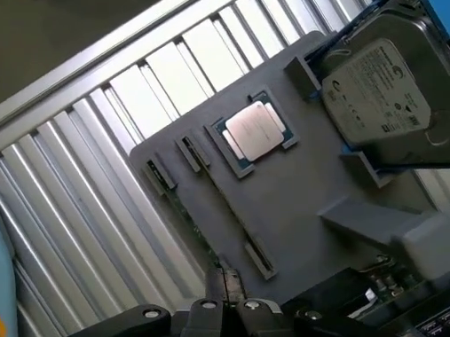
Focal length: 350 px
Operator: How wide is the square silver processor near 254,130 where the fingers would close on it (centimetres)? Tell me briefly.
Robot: 4.9 centimetres or so.
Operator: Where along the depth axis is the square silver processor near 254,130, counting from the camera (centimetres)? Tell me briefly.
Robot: The camera is 30.2 centimetres from the square silver processor near 254,130.
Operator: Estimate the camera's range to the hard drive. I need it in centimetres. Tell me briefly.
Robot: Estimated at 21.0 centimetres.
